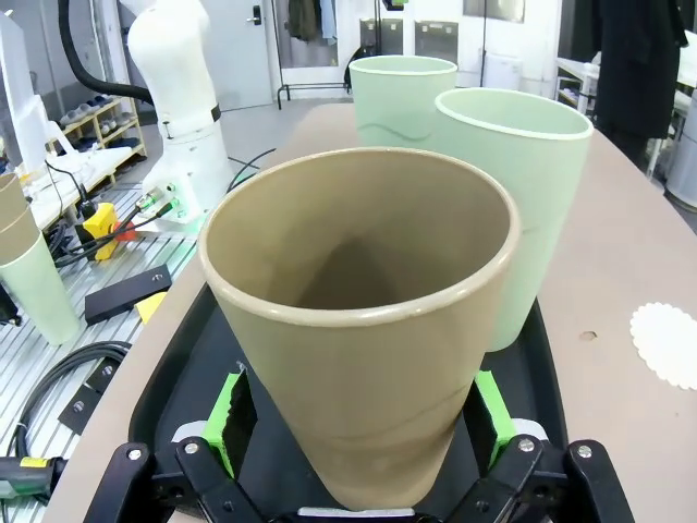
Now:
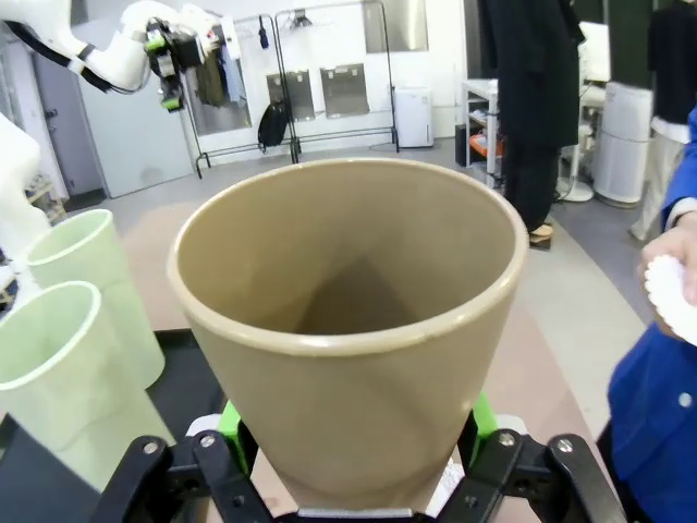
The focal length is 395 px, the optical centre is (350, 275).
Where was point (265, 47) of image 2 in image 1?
out of view
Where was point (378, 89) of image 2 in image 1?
[470, 51]
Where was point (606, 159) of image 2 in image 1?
[682, 161]
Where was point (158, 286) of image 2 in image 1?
hidden
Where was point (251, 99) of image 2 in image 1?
[341, 40]
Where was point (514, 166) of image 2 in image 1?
hidden
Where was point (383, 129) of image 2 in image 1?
hidden
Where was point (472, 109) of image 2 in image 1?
[562, 86]
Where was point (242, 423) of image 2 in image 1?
on the gripper
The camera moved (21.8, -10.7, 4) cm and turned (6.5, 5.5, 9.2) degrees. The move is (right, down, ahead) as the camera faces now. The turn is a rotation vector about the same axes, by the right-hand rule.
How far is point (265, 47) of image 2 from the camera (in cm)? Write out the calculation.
Match in image 1: out of view, so can't triangulate
Depth by eye ≈ 314.6 cm
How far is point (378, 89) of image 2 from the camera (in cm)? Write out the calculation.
Match in image 1: (470, 51)
Lens distortion: too large to triangulate
Depth by eye ≈ 351.1 cm
